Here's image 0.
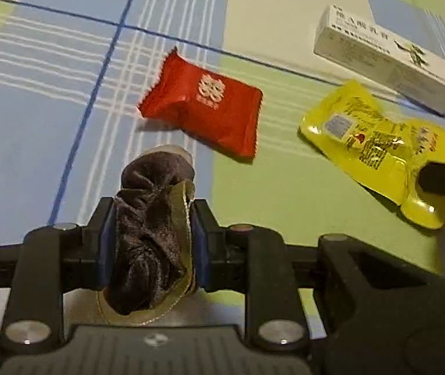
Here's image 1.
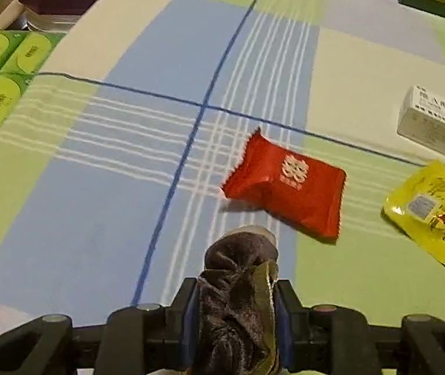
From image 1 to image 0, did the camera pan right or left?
Right

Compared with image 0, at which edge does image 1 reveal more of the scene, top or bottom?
Top

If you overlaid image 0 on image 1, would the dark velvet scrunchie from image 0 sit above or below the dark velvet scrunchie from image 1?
Above

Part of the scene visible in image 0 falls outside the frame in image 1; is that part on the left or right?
Right

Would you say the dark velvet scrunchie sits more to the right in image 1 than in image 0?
Yes

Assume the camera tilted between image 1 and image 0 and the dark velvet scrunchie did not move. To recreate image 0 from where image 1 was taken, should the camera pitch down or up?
Down

